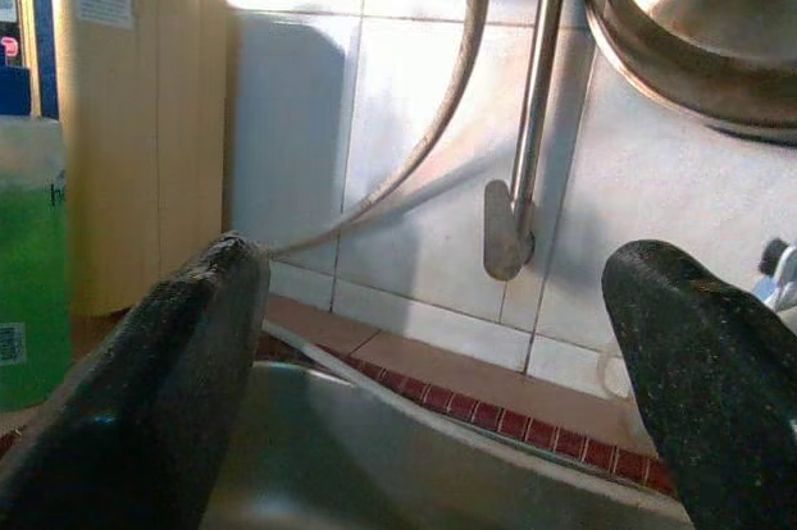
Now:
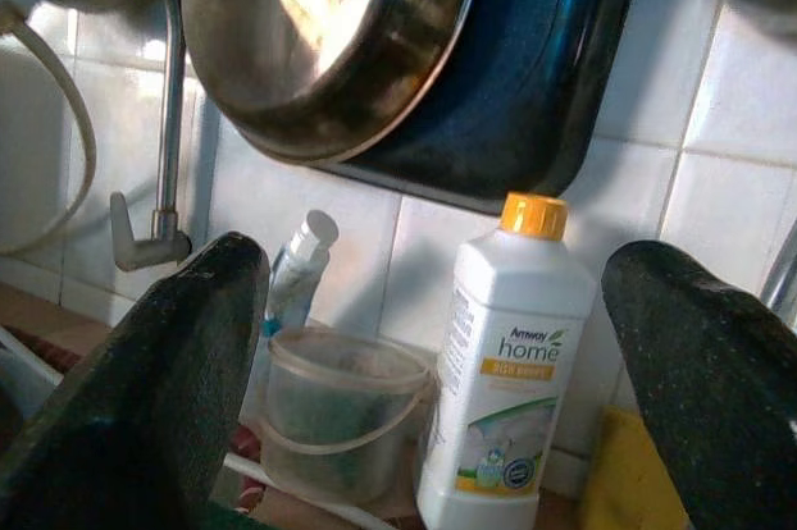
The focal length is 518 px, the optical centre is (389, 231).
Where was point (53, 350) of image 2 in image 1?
[381, 371]
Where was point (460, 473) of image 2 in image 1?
out of view
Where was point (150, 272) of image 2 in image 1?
[468, 274]
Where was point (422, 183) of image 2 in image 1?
out of view
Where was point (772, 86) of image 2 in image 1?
out of view
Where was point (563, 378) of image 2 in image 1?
out of view
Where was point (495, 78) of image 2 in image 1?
out of view
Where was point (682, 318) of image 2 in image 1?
on the gripper
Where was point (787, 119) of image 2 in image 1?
out of view
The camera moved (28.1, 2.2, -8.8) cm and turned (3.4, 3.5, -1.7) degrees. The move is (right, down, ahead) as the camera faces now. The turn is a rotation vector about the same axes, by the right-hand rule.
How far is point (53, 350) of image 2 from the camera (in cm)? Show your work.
Same point in image 1: (381, 371)
Lens distortion: small
With the camera's turn undone = (381, 371) rotated by (-3.4, -3.5, 1.7) degrees = (344, 404)
Shift in x = 344 - 53 = 291 px
Pixels from centre = 344 - 389 = -45 px
Depth = (focal length * move right - pixels from centre * move ahead) / shift = (518 * 28.1 - (-45) * (-8.8)) / 291 = (14555.8 - 396) / 291 = 14159.8 / 291 = 48.7 cm
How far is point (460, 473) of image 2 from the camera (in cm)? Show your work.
Same point in image 1: out of view, so can't triangulate
Depth ~ 31.9 cm
